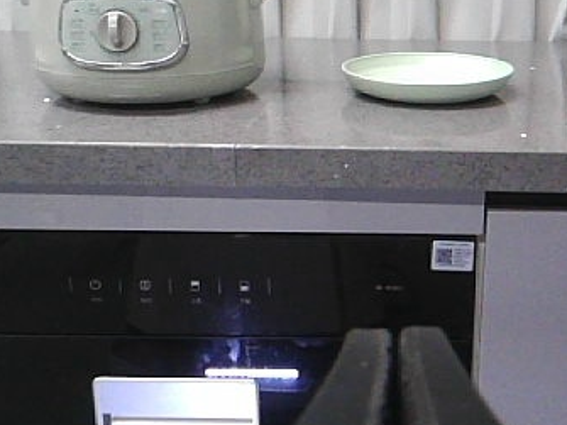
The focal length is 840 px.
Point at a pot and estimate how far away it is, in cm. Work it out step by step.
Location: (117, 38)
Edges: (30, 33), (261, 35)
Size in the image = sqrt((261 - 30)**2 + (35 - 33)**2) = 231 px
Physical size ~ 23.0 cm
Distance from the camera = focal length * physical size / size in the image = 840 * 23.0 / 231 = 83.6 cm
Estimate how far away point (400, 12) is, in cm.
134.1
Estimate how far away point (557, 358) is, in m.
0.818
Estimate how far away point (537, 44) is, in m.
1.291
